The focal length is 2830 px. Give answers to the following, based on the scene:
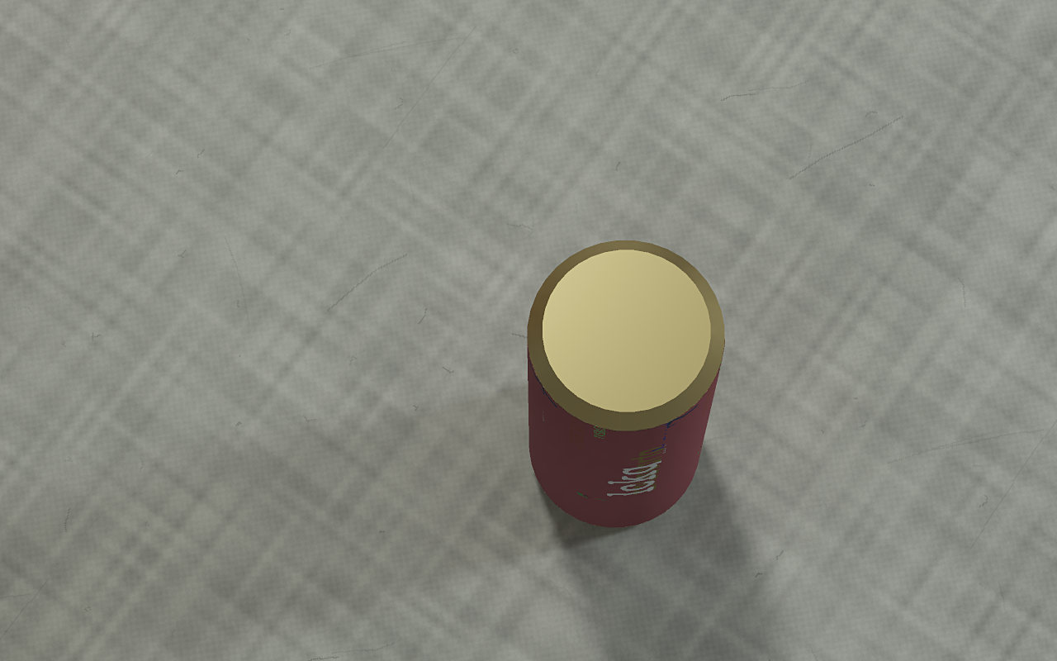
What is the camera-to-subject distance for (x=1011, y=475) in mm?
881

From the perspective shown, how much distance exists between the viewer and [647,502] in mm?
846

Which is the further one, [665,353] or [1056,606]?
[1056,606]

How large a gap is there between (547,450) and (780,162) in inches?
5.83

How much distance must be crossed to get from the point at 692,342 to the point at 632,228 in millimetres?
154

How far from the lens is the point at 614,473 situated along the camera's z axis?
2.630 ft

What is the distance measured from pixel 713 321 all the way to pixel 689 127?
169mm

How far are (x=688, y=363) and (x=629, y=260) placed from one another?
32mm

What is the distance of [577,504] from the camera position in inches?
33.59

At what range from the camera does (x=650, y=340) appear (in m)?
0.755

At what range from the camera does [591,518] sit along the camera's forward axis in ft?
2.836

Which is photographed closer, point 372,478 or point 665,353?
point 665,353

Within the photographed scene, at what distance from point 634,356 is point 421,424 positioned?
149 mm

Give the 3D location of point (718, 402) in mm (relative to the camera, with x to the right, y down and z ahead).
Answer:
(59, 23, 888)

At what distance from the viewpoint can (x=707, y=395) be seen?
762 mm

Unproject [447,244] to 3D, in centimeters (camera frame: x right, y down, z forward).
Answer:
(-2.6, -2.7, 90.3)

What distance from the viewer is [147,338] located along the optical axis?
0.895m

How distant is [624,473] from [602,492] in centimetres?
2.7

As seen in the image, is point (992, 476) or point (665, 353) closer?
point (665, 353)

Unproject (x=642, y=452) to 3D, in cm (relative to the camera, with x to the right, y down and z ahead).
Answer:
(3.1, 3.3, 77.8)

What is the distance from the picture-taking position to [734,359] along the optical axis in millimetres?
892
